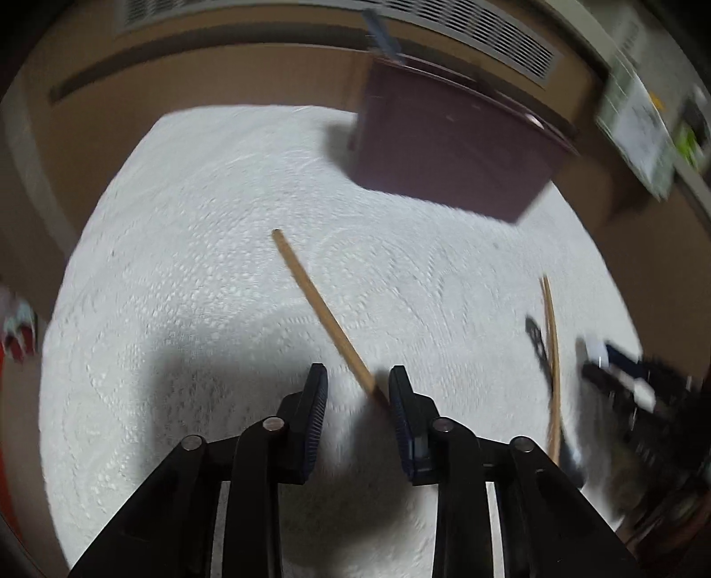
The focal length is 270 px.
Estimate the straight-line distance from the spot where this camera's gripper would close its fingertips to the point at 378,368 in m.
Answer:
0.013

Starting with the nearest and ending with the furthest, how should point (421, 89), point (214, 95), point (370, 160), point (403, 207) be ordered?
point (421, 89), point (370, 160), point (403, 207), point (214, 95)

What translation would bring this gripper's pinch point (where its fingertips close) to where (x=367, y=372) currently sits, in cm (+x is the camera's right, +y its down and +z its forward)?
(0.6, 0.1, 0.3)

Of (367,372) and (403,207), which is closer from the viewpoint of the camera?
(367,372)

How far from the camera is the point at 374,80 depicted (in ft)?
0.440

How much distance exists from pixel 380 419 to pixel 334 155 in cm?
21.9

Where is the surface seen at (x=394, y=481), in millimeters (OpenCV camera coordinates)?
(18, 85, 108)

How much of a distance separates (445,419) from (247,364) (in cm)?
9.2

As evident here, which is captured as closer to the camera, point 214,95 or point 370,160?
point 370,160

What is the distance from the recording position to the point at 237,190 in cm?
17.8

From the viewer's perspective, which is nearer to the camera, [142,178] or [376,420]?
[376,420]

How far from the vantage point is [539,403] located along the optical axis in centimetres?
14.5

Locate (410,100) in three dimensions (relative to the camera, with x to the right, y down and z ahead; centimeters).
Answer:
(3.5, -13.0, 14.0)

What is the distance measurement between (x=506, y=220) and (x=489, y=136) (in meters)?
0.101

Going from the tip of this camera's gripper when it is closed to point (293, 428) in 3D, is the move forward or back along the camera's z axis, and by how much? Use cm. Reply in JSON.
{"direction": "back", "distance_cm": 5.1}

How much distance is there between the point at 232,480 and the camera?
0.174 feet

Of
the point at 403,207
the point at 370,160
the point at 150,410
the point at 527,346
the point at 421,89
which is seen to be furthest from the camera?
the point at 403,207

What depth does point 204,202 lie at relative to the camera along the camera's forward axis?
16.6 cm

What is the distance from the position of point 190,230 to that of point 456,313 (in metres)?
0.181

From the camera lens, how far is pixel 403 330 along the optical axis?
0.151 m

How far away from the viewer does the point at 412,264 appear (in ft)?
0.582

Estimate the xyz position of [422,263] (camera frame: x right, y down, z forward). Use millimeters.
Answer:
(44, -25, 179)

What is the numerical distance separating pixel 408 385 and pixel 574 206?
717 millimetres

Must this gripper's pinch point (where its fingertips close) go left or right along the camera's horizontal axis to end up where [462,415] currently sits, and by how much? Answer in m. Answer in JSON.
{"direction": "right", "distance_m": 0.058}

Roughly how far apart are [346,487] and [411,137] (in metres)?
0.214

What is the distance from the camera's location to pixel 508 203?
0.705 feet

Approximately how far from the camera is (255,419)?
110 millimetres
